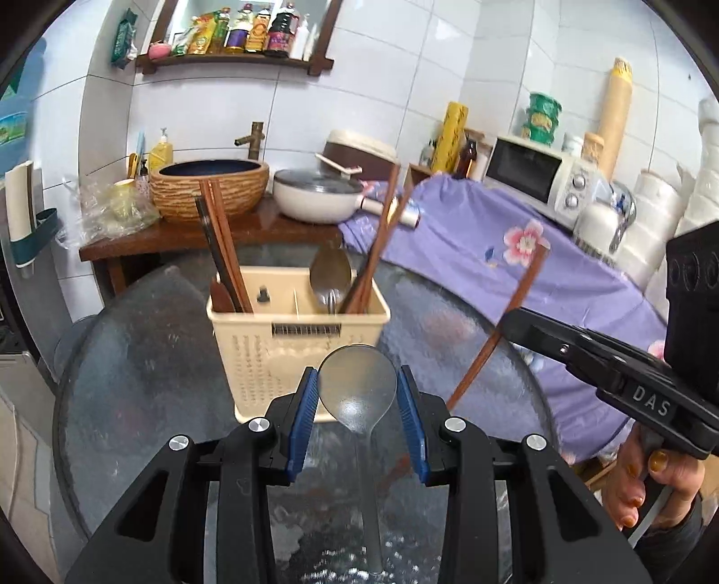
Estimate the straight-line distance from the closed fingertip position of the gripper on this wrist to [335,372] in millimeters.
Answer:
11

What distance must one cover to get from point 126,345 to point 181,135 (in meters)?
0.892

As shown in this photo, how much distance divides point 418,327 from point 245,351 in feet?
1.133

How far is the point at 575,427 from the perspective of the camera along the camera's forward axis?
0.510 m

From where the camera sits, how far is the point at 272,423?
3.13 inches

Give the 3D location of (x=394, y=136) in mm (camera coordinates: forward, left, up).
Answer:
(1111, -164, 774)

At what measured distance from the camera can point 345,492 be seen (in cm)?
22.9

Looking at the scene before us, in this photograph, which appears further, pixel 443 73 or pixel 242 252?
pixel 443 73

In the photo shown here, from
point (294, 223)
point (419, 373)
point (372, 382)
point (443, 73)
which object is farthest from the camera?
point (443, 73)

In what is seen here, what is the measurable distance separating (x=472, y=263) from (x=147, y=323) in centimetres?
81.9

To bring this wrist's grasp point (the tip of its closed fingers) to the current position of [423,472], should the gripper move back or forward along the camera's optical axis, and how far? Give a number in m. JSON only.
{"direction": "back", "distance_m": 0.065}

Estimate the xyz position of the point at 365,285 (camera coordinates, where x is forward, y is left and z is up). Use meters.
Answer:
(0.257, -0.006, 0.015)

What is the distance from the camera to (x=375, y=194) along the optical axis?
849 mm

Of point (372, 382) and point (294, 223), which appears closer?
point (372, 382)

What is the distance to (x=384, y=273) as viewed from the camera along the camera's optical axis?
2.070 ft

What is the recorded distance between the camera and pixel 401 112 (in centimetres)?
104.0

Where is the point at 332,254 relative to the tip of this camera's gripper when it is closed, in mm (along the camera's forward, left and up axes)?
(103, 22, 76)

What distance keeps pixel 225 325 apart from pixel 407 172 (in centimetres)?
130.5

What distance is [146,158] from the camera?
701 millimetres

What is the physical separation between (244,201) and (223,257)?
1.873ft

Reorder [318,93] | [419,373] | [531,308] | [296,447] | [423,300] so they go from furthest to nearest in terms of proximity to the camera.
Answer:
[318,93], [531,308], [423,300], [419,373], [296,447]

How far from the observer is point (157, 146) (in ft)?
2.216

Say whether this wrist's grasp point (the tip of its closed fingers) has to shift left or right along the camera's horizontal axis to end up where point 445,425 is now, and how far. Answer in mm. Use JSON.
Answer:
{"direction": "right", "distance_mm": 27}

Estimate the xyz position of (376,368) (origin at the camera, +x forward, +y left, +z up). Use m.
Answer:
(0.131, -0.009, -0.032)

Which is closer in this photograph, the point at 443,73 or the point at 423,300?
the point at 423,300

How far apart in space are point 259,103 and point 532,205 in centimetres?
108.3

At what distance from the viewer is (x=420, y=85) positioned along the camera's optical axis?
3.205 feet
